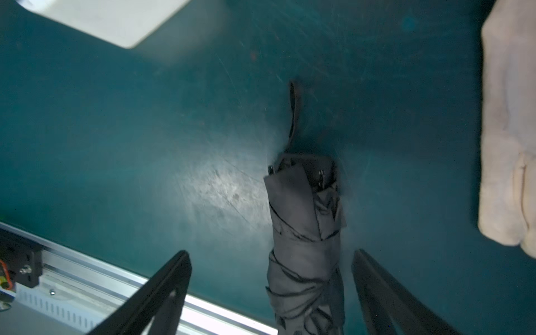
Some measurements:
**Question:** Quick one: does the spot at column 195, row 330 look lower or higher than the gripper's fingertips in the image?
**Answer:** In the image, the spot at column 195, row 330 appears lower than the gripper's fingertips.

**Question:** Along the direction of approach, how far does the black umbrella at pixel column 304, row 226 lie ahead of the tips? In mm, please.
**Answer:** Close to 49 millimeters.

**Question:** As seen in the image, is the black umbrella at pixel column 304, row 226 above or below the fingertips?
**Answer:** In the image, the black umbrella at pixel column 304, row 226 is above the fingertips.

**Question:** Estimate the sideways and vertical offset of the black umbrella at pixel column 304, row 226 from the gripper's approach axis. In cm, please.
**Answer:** You'd move 2.3 centimeters right and 2.2 centimeters down.

